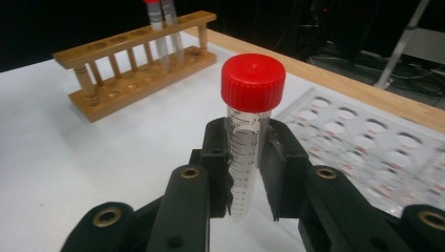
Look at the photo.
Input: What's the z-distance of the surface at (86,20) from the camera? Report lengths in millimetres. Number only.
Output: 938
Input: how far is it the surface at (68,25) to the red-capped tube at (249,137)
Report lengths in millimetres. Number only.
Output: 1092
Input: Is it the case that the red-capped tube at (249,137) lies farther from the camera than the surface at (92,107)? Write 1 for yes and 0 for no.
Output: 0
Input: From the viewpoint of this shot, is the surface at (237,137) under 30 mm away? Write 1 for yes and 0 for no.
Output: 0
